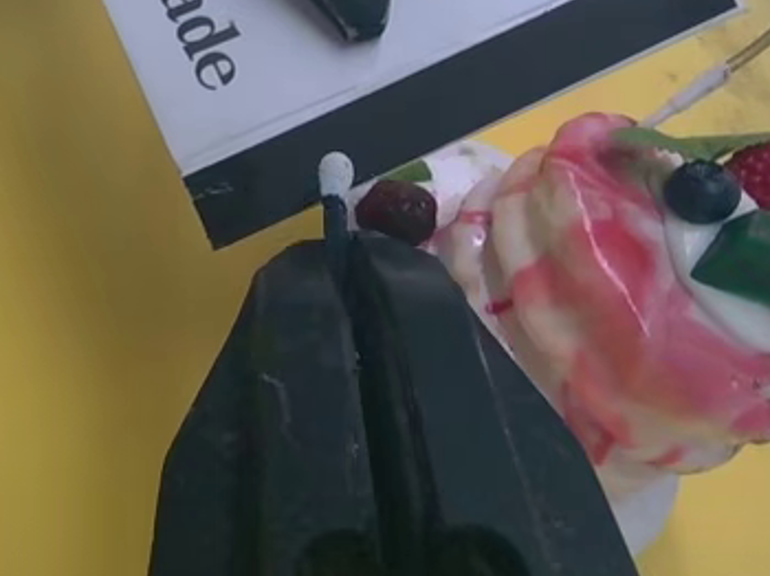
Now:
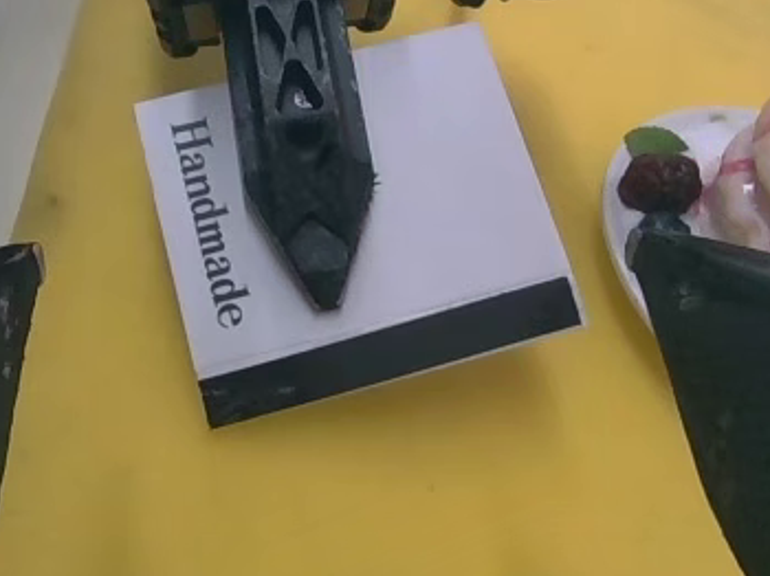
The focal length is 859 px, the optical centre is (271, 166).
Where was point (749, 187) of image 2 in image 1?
[479, 243]
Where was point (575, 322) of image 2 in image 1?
moved
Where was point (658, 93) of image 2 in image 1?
hidden
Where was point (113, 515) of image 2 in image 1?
out of view
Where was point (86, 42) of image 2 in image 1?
out of view
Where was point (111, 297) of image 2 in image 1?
out of view
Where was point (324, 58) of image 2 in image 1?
moved
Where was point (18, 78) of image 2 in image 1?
out of view
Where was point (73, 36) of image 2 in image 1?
out of view
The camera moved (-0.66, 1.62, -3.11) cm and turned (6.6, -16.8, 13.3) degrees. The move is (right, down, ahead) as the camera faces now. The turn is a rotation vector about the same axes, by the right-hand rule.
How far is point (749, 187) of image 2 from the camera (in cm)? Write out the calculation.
In image 1: (479, 243)
Lens distortion: small
Corrected for the turn = (479, 243) rotated by (-6.6, 16.8, -13.3) degrees = (806, 271)
Disparity in y = 271 - 187 = 84 px
Pixels from centre = 271 - 166 = 105 px
Depth = (focal length * move down - pixels from centre * move ahead) / disparity = (859 * 1.62 - 105 * (-3.11)) / 84 = (1391.58 - (-326.55)) / 84 = 1718.13 / 84 = 20.5 cm
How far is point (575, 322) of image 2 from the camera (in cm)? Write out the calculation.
In image 1: it moved, so can't triangulate
Depth ~ 17.9 cm
